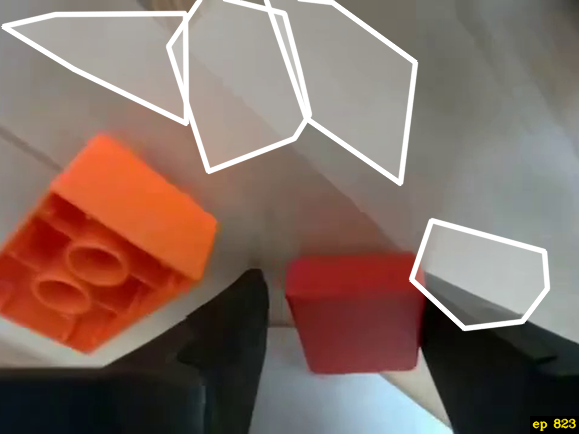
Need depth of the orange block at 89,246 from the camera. About 0.079 meters.
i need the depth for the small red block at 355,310 About 0.101 meters.
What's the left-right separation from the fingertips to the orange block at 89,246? Left by 0.055 meters.
